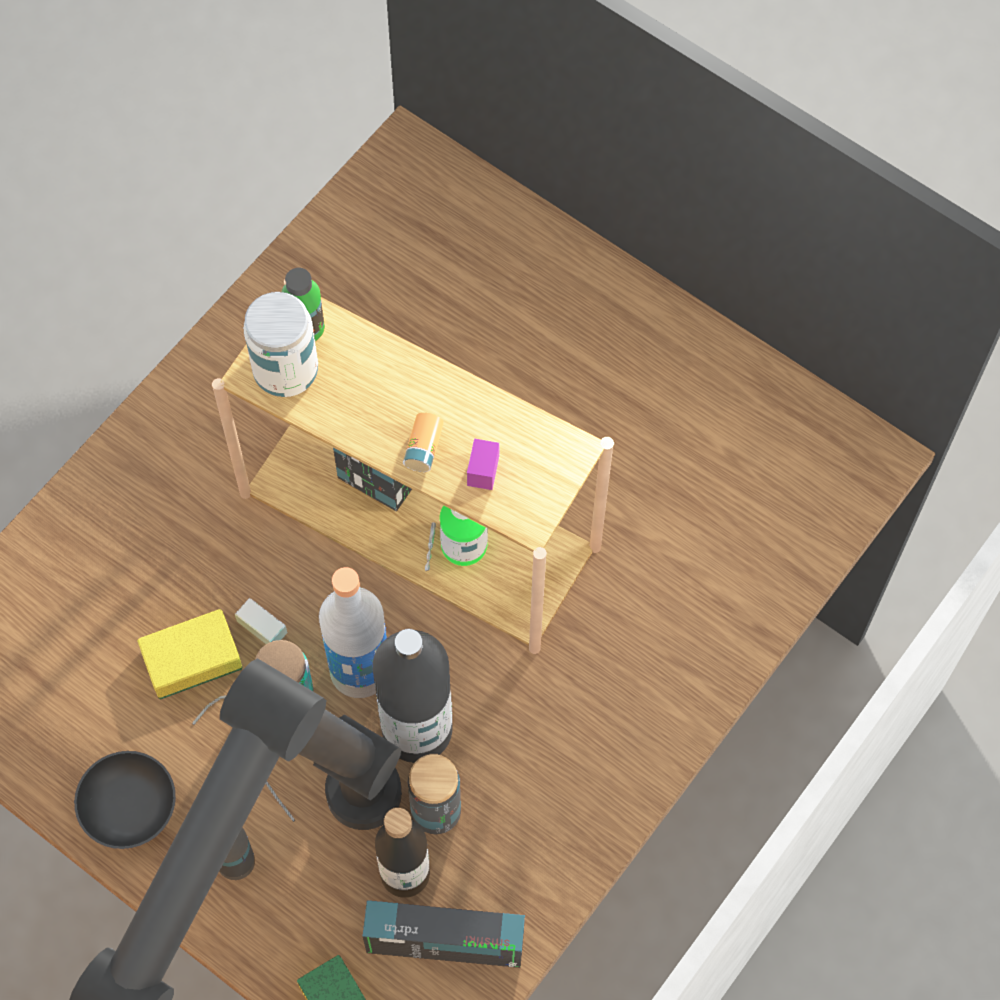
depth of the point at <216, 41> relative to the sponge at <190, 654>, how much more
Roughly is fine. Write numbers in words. One hundred twenty-nine centimetres.
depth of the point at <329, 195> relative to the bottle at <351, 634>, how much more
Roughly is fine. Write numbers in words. Forty-eight centimetres.
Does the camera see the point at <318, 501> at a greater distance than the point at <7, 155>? No.
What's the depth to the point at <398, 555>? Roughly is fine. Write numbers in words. Two hundred seventy-eight centimetres.
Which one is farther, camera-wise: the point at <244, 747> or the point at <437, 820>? The point at <437, 820>.
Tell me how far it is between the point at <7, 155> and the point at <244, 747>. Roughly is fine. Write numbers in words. Two hundred ten centimetres.
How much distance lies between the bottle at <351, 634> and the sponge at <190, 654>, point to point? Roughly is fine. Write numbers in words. Twenty-seven centimetres.
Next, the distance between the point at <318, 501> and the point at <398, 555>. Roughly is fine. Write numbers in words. Thirteen centimetres.
